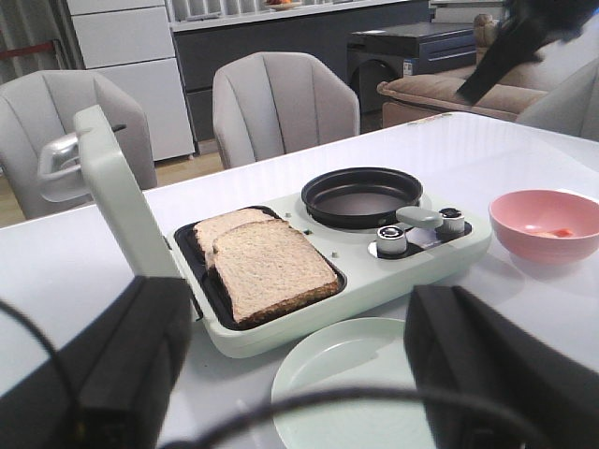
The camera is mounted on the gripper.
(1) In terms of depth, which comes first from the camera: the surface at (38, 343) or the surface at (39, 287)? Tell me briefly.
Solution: Going with the surface at (38, 343).
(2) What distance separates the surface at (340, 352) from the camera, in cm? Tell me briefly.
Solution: That's 45.5 cm.
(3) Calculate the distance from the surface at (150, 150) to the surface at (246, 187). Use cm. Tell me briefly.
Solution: Estimated: 94.2 cm.
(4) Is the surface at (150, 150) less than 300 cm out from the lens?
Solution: yep
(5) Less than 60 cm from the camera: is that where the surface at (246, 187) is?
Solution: nope
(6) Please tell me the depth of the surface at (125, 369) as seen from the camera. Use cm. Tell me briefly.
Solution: It's 7.7 cm away.
